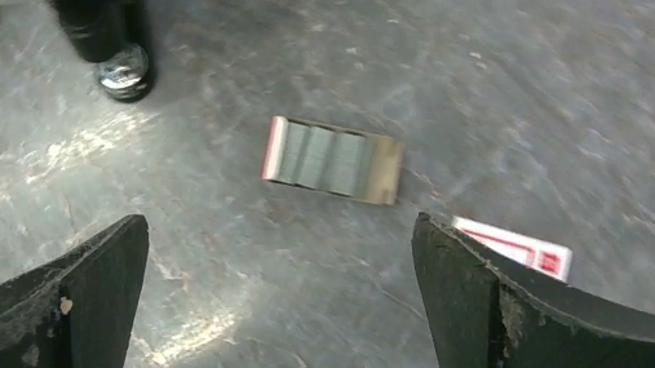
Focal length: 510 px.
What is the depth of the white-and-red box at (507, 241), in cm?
28.8
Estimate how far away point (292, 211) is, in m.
0.303
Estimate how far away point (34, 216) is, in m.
0.304
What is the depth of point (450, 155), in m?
0.306
